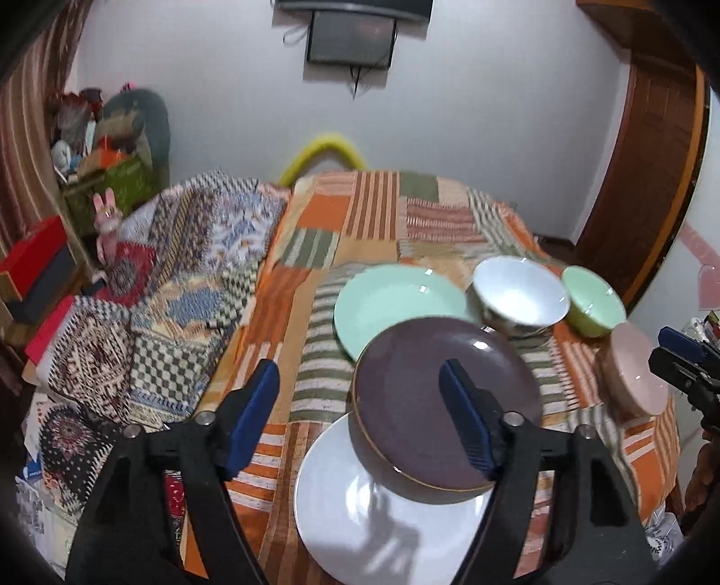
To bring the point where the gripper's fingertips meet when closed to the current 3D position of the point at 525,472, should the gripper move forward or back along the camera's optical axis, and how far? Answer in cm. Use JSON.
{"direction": "back", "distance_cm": 8.1}

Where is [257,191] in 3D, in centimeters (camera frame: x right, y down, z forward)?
(-31.3, -30.1, 75.4)

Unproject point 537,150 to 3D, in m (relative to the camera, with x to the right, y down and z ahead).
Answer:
(1.192, -0.952, 1.415)

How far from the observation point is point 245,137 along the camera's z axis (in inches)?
47.02

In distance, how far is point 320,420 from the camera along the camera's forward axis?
249mm

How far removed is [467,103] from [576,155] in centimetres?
106.1

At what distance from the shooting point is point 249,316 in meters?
0.413

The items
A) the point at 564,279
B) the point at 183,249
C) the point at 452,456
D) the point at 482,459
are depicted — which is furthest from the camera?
the point at 183,249

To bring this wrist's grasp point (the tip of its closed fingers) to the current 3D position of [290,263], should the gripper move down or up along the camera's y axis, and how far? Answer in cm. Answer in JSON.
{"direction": "up", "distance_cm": 8.7}

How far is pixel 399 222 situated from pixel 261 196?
0.414 meters

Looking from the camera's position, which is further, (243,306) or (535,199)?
(535,199)

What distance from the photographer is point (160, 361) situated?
0.379 metres

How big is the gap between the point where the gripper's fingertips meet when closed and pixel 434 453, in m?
0.135

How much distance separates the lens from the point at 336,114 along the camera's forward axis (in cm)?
120.4

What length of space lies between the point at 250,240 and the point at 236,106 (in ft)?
3.276

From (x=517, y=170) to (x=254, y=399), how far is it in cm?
199.2

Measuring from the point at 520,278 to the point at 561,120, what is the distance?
1.834 meters

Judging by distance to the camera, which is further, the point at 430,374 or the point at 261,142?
the point at 261,142

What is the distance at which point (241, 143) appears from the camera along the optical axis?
1212 millimetres

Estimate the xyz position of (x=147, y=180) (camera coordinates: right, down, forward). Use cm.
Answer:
(-109.4, -57.0, 101.5)

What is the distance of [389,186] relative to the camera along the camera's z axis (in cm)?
71.9

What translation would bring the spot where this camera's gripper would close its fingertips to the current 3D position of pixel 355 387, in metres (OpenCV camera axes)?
(-0.004, 0.050, 0.104)

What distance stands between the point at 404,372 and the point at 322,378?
0.295 ft

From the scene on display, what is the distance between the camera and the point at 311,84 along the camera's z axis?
107.4 cm

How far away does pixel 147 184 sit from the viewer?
102.1cm

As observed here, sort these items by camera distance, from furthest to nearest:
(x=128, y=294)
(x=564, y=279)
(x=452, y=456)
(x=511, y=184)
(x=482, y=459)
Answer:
1. (x=511, y=184)
2. (x=128, y=294)
3. (x=564, y=279)
4. (x=452, y=456)
5. (x=482, y=459)
